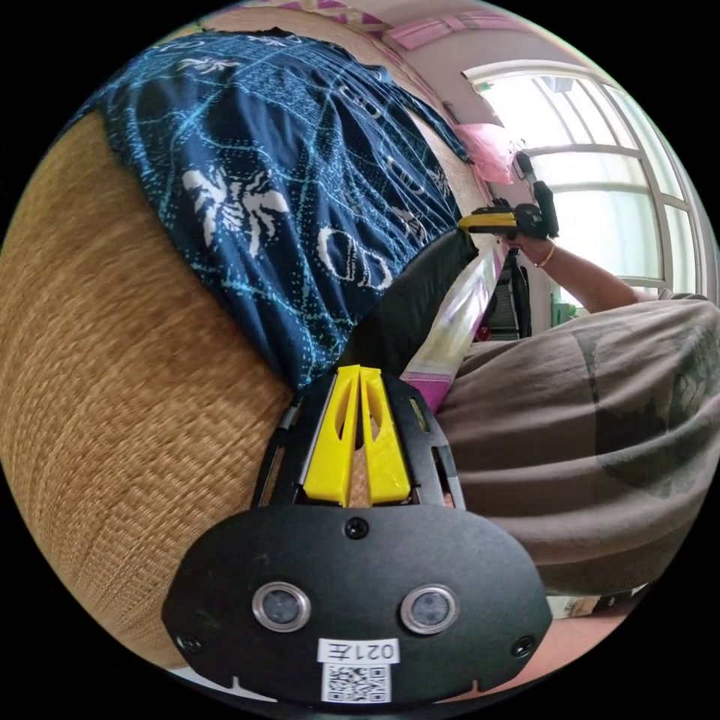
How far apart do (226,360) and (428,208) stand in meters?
0.390

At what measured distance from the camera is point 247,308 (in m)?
0.121

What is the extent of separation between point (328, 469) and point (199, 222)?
15.1 cm

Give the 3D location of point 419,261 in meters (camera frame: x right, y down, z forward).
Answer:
(0.080, -0.147, 0.269)

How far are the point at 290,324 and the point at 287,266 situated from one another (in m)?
0.043

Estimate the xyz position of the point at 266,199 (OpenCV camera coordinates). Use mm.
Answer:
(-71, -124, 119)

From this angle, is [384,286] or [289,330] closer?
[289,330]

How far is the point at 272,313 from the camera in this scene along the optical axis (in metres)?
0.133

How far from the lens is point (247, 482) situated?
0.418 feet

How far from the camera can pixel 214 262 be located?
102mm

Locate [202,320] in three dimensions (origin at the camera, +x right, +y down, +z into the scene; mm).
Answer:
(-102, -29, 111)

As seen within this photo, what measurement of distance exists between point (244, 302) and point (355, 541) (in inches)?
5.32

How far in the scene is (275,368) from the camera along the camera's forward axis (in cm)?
14.4

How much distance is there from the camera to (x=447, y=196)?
0.365m

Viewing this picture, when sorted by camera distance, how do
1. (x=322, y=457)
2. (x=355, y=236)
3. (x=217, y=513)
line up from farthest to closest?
(x=355, y=236)
(x=217, y=513)
(x=322, y=457)

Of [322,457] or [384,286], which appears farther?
[384,286]

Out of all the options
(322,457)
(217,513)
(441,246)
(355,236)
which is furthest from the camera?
(441,246)

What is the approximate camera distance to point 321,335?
161 millimetres

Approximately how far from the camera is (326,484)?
64mm

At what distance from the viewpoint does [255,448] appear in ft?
0.441

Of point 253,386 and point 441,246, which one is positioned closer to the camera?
point 253,386

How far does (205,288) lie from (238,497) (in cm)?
14.7

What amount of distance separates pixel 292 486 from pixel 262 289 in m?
0.120
